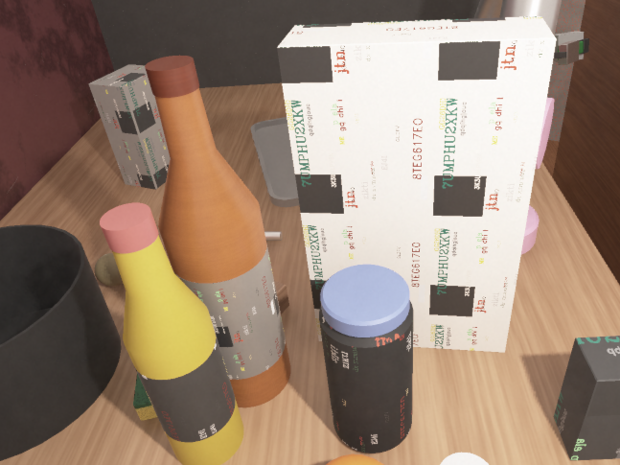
The bottle @ 172,344 and pixel 103,330 differ in depth, and the closer of them is the bottle @ 172,344.
The box @ 133,126 and pixel 145,61 differ in depth, and the closer of them is the box @ 133,126.
Pixel 555,71 and pixel 288,4 differ in depth, and the closer of them is pixel 288,4.
Pixel 228,293 and pixel 141,31 differ in depth, and the closer of them is pixel 228,293.
Measured from the camera, pixel 354,297 is 36 cm away.
